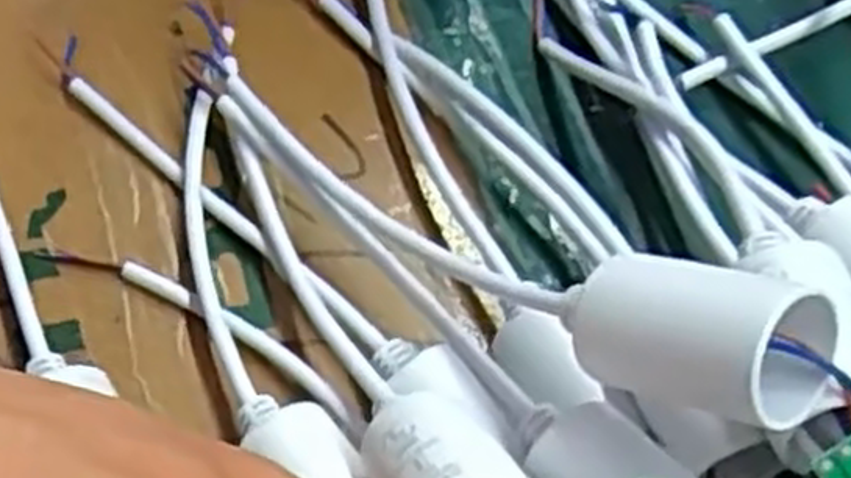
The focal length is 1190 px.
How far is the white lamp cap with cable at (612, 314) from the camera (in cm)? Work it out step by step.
Edge pixels: (229, 93), (830, 322)
Actual span ≈ 15.3 cm
Apparent span = √((830 − 229)² + (322 − 93)²) = 643 px
Distance from the camera = focal length × actual span ÷ apparent span = 1190 × 15.3 ÷ 643 = 28.3 cm
